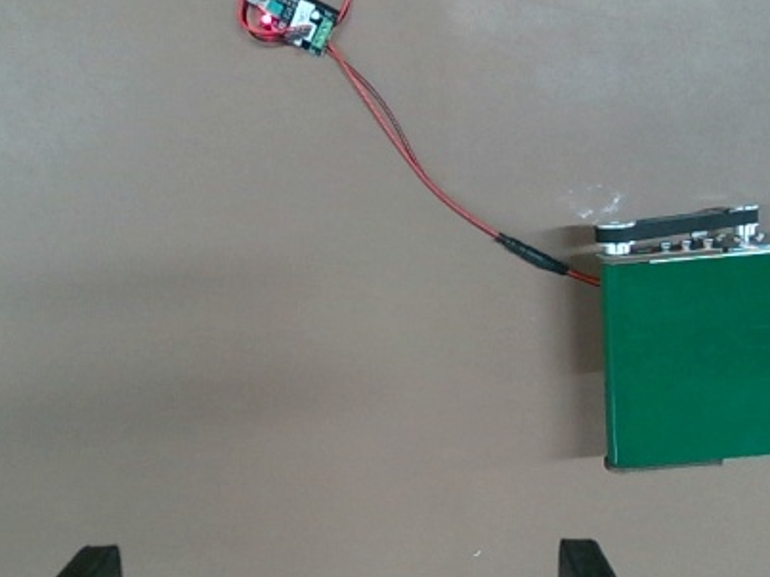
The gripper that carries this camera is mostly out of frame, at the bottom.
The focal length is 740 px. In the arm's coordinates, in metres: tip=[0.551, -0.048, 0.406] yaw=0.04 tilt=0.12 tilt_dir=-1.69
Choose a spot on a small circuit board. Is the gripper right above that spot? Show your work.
Small circuit board: at (299, 14)
Spot straight below the gripper: (389, 248)
Error right in the picture ~ -0.061 m
Error up in the picture ~ 0.172 m
Picture right, in the arm's axes = (cos(yaw), sin(yaw)) = (cos(0.04), sin(0.04)) = (0.999, 0.040)
Picture up, in the arm's axes = (-sin(yaw), cos(yaw)) = (-0.040, 0.999)
Move = error right * picture right + error up * picture up = -0.061 * (0.999, 0.040) + 0.172 * (-0.040, 0.999) = (-0.068, 0.169) m
New position = tip + move = (0.551, -0.048) + (-0.068, 0.169) = (0.483, 0.121) m
Distance to move = sqrt((-0.068)**2 + 0.169**2) = 0.182 m
Lined up (within 0.02 m)? 0.182 >= 0.02, so no
